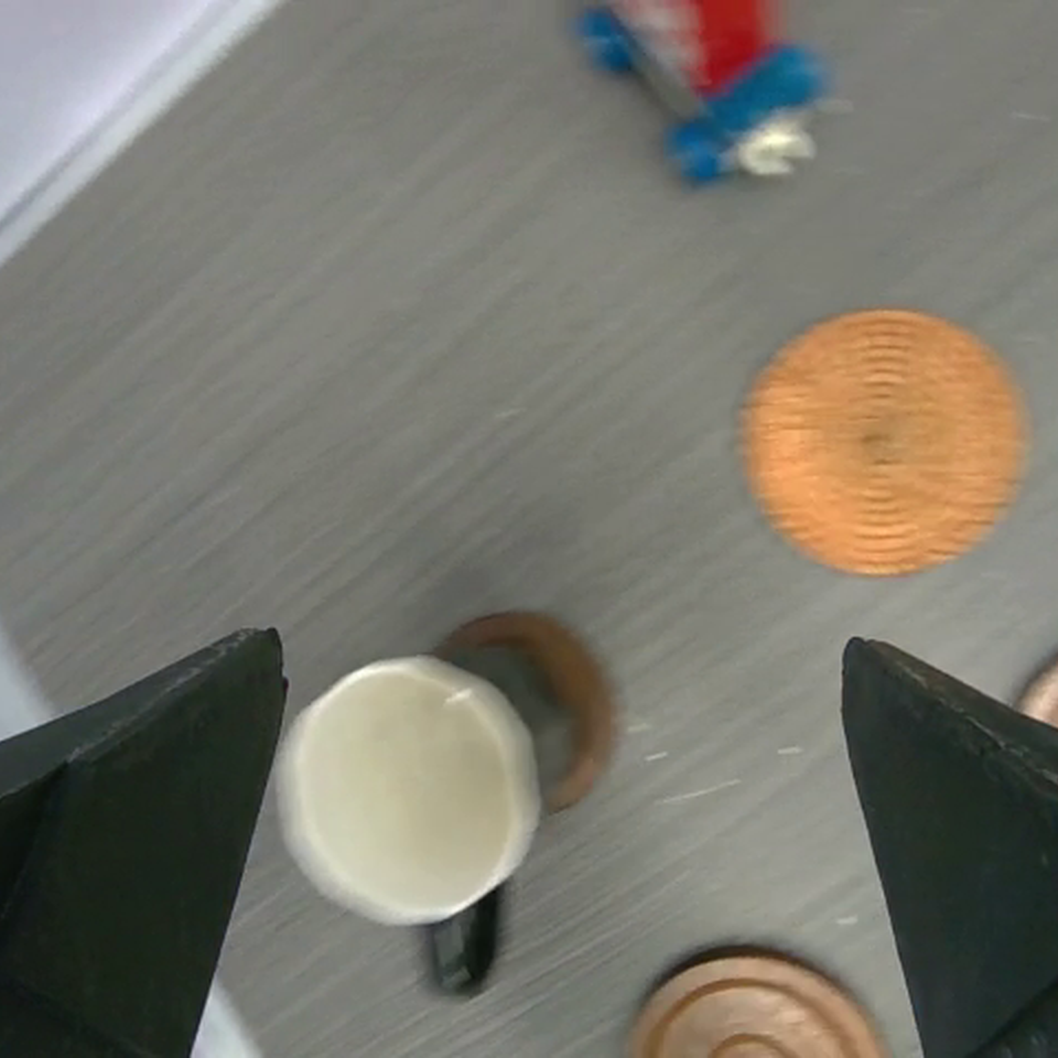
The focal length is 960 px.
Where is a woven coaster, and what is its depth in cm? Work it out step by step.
Pixel: (882, 406)
Edge pixels: (743, 443), (1026, 443)
Span in pixels = 1026 - 743 = 283 px
Real span ≈ 11.1 cm
Depth = focal length * real span / span in pixels = 960 * 11.1 / 283 = 37.7 cm
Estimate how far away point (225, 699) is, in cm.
12.5
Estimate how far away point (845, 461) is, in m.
0.39
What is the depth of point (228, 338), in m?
0.46
